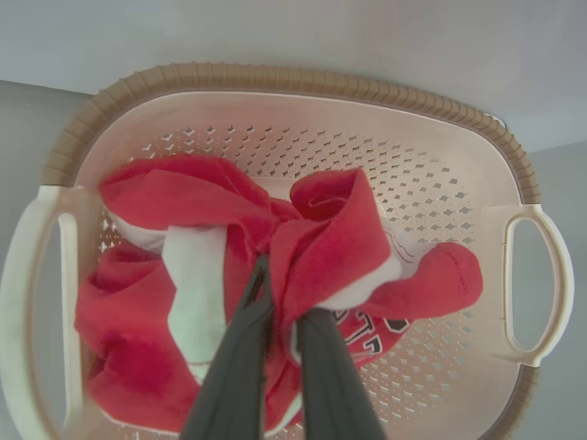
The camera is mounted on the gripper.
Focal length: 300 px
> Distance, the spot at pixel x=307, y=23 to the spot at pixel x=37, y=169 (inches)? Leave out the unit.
9.6
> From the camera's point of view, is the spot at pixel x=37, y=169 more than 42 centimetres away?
No
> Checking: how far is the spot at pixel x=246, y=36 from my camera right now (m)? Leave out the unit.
0.174
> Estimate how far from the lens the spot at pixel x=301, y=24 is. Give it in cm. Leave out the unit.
16.7
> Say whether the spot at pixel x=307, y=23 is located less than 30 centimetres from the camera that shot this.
Yes
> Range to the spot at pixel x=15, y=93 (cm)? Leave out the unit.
23.5
